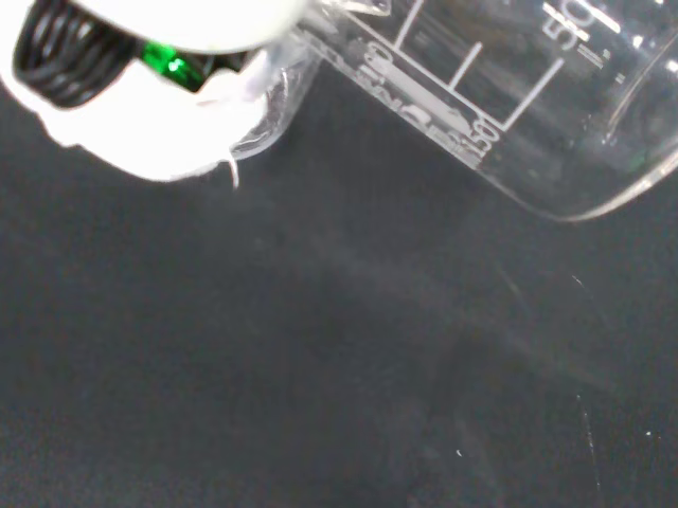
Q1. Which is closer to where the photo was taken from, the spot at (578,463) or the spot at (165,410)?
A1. spot at (165,410)

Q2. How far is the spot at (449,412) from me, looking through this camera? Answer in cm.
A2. 26.4

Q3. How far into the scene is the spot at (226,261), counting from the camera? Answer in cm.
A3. 24.9

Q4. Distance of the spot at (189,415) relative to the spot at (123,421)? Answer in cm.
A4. 2.2

